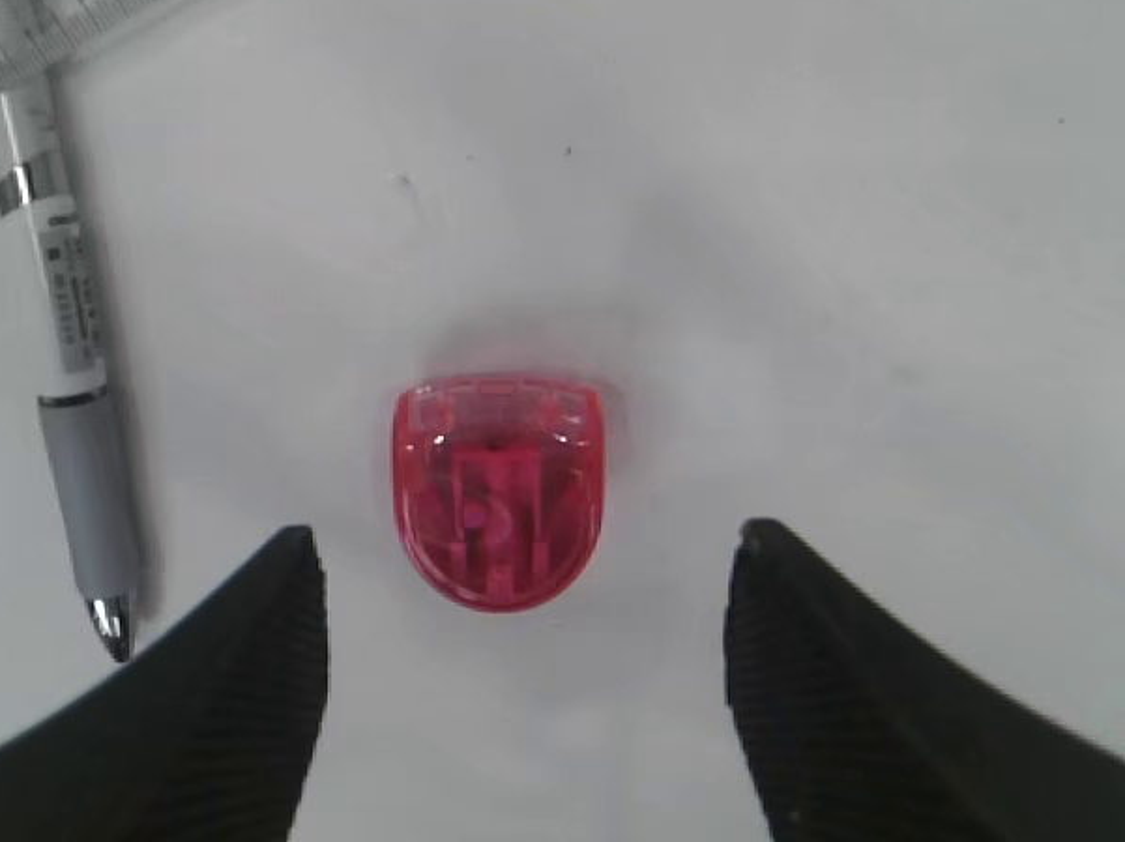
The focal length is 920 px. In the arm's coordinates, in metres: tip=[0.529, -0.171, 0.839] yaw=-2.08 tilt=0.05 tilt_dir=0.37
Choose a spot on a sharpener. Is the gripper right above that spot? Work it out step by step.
Sharpener: at (496, 489)
Where the gripper would land: (524, 422)
Error right in the picture: about -0.004 m
Error up in the picture: about -0.011 m
Picture right, in the arm's axes = (cos(yaw), sin(yaw)) = (cos(-2.08), sin(-2.08)) = (-0.487, -0.873)
Picture up, in the arm's axes = (-sin(yaw), cos(yaw)) = (0.873, -0.487)
Move = error right * picture right + error up * picture up = -0.004 * (-0.487, -0.873) + (-0.011) * (0.873, -0.487) = (-0.008, 0.009) m
Target = tip + move = (0.529, -0.171) + (-0.008, 0.009) = (0.521, -0.162) m
Distance to move = sqrt((-0.008)^2 + 0.009^2) = 0.012 m
Lined up (within 0.02 m)? 0.012 < 0.02, so yes
